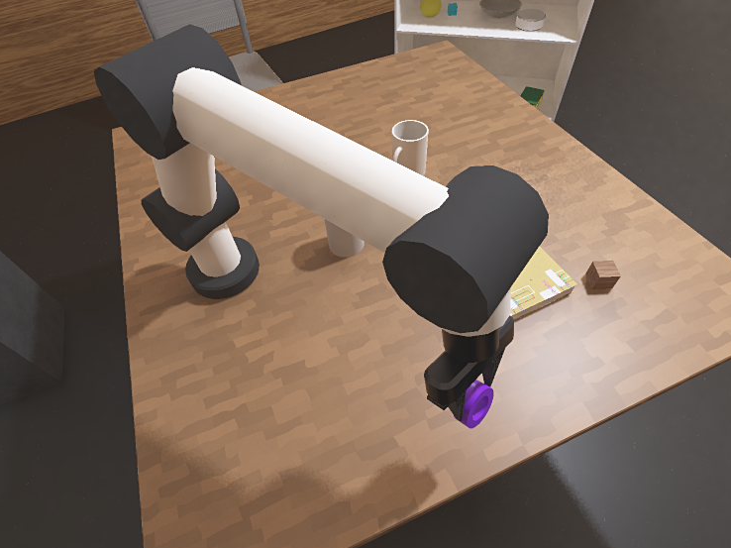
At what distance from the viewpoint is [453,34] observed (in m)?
1.335

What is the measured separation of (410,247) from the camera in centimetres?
32.5

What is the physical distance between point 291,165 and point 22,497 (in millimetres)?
1548

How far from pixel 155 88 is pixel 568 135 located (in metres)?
0.936

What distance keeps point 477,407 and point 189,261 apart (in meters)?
0.574

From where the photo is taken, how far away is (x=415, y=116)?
3.614ft

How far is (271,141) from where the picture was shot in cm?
38.1

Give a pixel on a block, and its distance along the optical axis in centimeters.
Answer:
(602, 274), 71.8 centimeters

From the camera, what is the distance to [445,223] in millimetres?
322

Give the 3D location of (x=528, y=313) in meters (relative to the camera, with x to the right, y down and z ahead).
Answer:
(0.277, 0.067, 0.720)

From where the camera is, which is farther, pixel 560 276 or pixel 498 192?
pixel 560 276

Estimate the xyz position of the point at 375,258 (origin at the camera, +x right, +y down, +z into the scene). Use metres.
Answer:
(0.020, -0.031, 0.813)

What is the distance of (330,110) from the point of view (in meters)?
1.142

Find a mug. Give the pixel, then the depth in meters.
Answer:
(410, 150), 0.879 meters

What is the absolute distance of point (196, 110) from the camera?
405 millimetres

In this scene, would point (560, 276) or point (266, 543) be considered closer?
point (266, 543)

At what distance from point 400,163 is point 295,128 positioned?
55.8 cm

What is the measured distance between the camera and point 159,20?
176.1 cm

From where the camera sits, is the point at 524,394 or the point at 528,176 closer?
the point at 524,394
